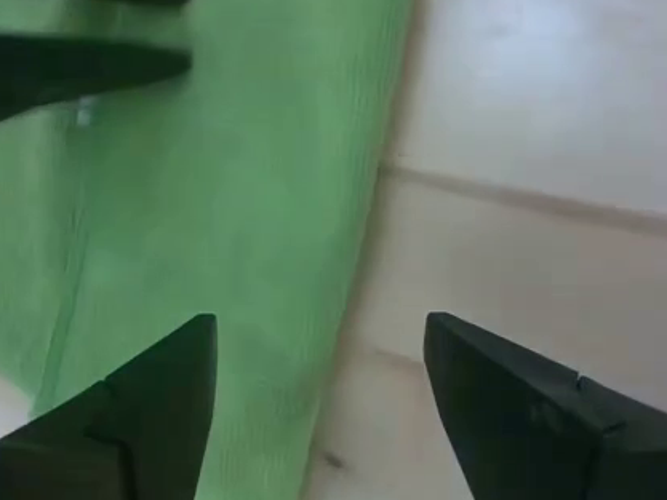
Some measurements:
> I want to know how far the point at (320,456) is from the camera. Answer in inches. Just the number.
5.6
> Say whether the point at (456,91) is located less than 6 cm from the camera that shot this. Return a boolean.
false
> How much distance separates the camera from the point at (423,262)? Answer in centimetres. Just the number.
12.7
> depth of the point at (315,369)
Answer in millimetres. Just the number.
137
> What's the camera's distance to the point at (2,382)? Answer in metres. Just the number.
0.189
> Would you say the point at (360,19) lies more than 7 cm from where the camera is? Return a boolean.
true
